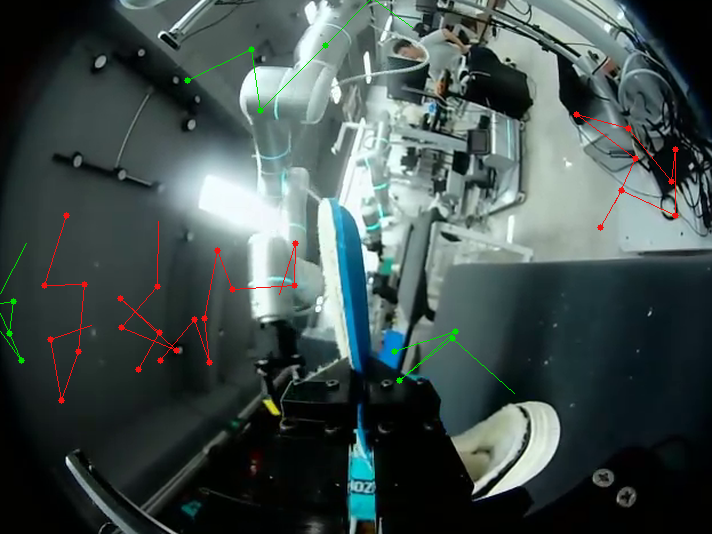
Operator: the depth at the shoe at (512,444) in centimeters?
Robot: approximately 14 cm
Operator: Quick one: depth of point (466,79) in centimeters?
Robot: approximately 132 cm
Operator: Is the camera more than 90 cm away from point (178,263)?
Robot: yes
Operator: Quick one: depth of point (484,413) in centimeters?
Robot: approximately 28 cm
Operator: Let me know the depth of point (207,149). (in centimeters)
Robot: approximately 203 cm
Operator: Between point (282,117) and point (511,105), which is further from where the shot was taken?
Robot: point (511,105)
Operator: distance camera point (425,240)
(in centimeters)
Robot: approximately 137 cm
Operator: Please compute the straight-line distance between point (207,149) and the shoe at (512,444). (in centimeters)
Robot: approximately 296 cm
